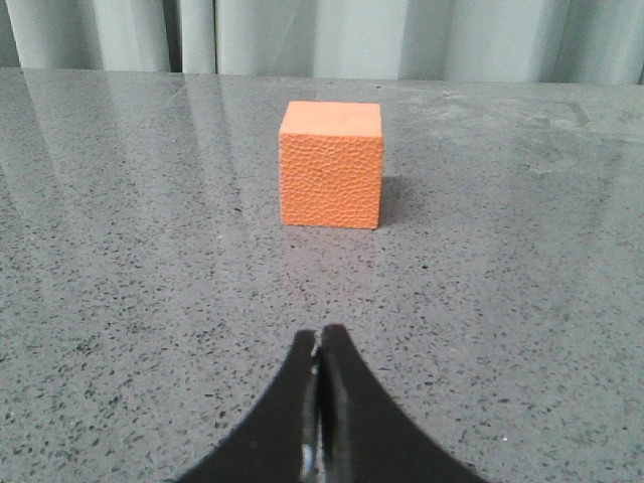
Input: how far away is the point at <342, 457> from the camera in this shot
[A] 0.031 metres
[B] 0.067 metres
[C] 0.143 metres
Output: B
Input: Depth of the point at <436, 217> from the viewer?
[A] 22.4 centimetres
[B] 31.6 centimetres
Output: B
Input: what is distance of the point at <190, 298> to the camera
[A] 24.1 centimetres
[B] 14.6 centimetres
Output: A
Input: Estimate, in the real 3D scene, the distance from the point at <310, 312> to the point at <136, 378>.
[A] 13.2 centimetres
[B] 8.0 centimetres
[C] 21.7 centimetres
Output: B
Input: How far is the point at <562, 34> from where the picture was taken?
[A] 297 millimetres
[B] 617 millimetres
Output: B
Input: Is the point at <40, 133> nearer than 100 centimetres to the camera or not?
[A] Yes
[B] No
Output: A
